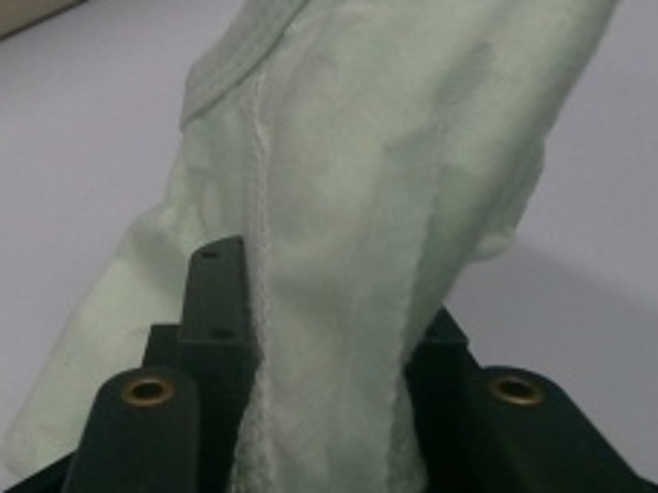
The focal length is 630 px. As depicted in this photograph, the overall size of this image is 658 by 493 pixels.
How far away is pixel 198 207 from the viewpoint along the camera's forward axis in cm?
13.4

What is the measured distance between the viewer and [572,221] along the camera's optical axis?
7.75 inches

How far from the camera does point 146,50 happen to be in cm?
26.8

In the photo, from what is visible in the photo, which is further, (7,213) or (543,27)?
(7,213)

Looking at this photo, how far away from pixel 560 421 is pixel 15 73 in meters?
0.265

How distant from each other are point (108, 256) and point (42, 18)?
6.65 inches

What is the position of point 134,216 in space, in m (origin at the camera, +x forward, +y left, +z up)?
(0.199, 0.063, 0.010)

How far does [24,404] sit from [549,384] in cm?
12.5

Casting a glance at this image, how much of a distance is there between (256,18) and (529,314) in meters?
0.110

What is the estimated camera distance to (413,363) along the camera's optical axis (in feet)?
0.260

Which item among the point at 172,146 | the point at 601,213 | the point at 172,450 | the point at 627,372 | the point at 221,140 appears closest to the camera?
the point at 172,450

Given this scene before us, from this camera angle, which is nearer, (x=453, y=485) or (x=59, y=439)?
(x=453, y=485)

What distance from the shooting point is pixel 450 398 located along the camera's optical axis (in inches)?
3.05

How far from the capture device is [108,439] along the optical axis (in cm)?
6.0

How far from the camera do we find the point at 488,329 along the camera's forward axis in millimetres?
171

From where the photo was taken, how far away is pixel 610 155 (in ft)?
0.712

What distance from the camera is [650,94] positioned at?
239 millimetres

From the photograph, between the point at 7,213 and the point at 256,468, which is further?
the point at 7,213

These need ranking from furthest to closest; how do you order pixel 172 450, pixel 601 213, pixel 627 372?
pixel 601 213 → pixel 627 372 → pixel 172 450

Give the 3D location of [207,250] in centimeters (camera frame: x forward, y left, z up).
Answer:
(9.6, 1.9, -0.1)

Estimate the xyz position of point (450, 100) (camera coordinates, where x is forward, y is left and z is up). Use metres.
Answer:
(0.074, -0.013, 0.017)
